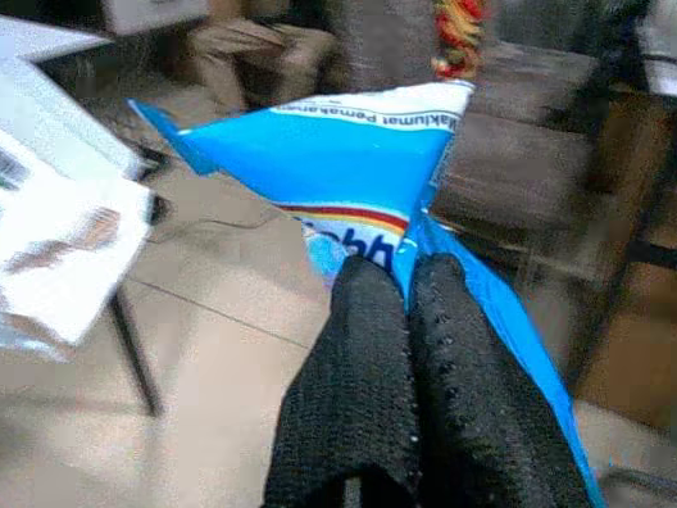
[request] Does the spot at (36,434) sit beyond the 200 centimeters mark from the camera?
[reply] No
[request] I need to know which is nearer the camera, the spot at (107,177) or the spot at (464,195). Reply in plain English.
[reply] The spot at (107,177) is closer to the camera.
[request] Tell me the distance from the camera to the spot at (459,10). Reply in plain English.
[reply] That's 138.8 centimeters.
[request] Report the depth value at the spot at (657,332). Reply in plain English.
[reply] Maybe 87.5 centimeters.
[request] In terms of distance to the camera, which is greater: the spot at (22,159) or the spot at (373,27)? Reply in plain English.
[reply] The spot at (373,27) is farther.
